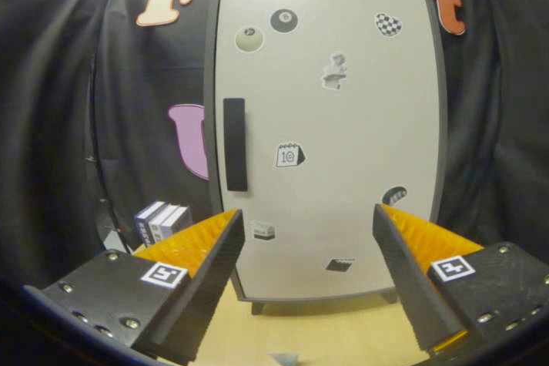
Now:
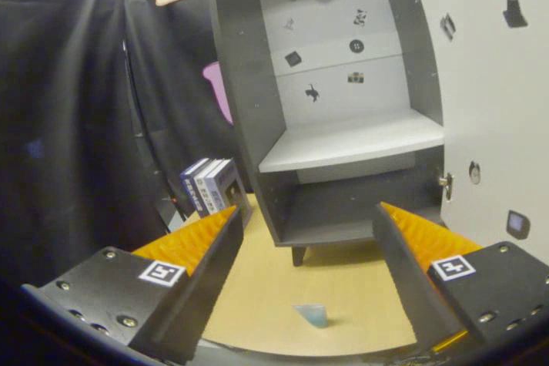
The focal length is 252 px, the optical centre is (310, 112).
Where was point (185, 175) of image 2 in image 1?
[139, 218]
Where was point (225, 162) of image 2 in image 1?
[181, 210]
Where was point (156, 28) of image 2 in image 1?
[130, 49]
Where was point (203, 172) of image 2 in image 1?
[159, 218]
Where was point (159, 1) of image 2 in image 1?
[140, 20]
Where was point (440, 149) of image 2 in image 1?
hidden
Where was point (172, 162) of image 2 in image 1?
[121, 196]
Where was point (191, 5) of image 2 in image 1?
[172, 33]
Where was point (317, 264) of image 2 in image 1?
[277, 315]
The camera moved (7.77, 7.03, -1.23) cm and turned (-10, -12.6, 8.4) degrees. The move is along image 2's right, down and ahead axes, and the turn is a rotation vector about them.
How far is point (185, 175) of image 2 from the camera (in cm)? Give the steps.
Match in image 1: (139, 218)
Lens distortion: too large to triangulate
Estimated depth ~ 63.6 cm
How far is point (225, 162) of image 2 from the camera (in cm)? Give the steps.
Match in image 1: (181, 210)
Lens distortion: too large to triangulate
Estimated depth ~ 73.8 cm
